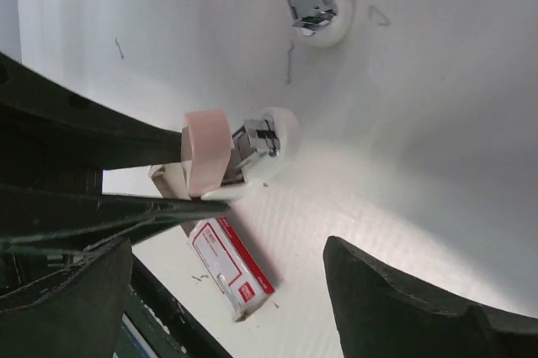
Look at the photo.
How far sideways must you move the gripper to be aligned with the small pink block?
0.8 cm to the left
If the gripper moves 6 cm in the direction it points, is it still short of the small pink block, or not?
no
